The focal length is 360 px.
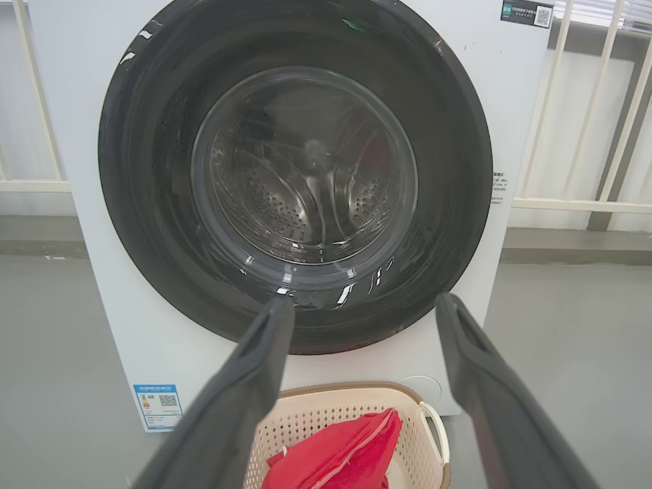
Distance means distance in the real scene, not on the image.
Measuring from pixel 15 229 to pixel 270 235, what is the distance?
4.541 feet

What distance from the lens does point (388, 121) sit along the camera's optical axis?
1.555 ft

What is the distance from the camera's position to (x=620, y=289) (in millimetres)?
1221

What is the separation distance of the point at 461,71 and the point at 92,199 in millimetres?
494

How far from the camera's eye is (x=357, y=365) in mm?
619

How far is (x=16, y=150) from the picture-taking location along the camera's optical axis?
148.0 cm

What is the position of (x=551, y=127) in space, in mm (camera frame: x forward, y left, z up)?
(1438, -958, 506)

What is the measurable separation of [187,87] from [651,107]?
6.123ft

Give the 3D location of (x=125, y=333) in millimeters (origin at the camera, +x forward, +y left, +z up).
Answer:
(594, 311, -140)

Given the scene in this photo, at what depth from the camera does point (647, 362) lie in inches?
32.96

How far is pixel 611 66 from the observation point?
1.357 m

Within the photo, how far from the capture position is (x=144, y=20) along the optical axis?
1.445 feet

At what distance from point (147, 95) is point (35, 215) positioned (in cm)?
147.6

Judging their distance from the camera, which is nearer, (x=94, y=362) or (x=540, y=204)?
(x=94, y=362)

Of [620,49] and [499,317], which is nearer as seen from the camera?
[499,317]

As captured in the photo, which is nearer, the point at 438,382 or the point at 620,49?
the point at 438,382

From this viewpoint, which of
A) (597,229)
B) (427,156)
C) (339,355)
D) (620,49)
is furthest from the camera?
(597,229)

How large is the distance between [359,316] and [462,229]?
0.658 ft

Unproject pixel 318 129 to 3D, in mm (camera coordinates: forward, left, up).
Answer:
(505, 8, 155)

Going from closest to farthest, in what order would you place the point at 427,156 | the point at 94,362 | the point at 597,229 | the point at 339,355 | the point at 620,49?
1. the point at 427,156
2. the point at 339,355
3. the point at 94,362
4. the point at 620,49
5. the point at 597,229

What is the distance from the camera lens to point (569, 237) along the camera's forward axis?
61.28 inches

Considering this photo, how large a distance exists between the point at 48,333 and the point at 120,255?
0.675 m

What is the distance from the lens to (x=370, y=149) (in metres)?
0.506
